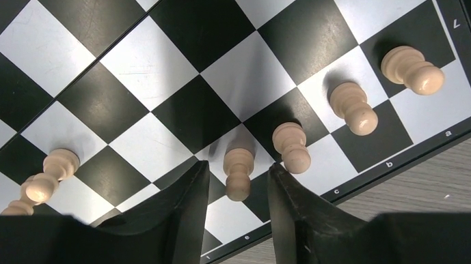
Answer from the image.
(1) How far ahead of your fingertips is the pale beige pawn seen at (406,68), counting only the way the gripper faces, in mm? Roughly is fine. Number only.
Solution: 11
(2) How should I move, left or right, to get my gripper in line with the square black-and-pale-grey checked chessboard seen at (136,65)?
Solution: left
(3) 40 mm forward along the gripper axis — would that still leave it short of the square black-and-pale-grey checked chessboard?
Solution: nope
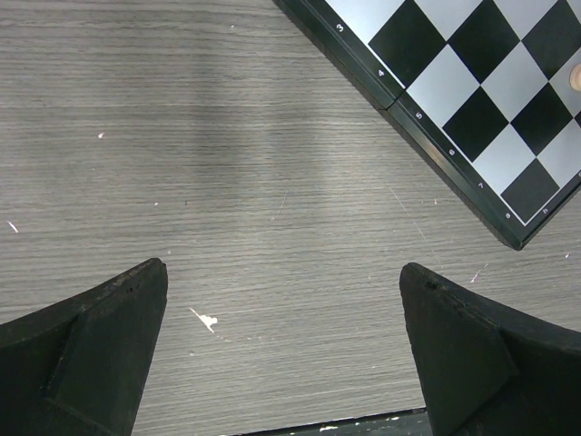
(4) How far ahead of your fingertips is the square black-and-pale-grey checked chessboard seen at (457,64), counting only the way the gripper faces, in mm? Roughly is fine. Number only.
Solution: 119
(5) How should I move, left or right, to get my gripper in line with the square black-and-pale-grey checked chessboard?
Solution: right
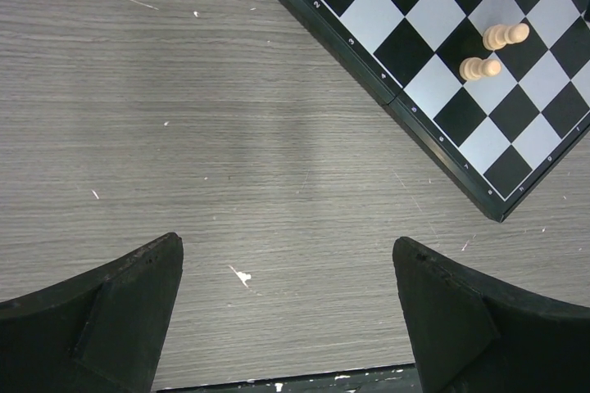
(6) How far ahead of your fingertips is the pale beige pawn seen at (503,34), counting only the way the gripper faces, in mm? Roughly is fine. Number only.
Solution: 148
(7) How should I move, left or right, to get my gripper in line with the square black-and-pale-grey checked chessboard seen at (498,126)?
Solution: right
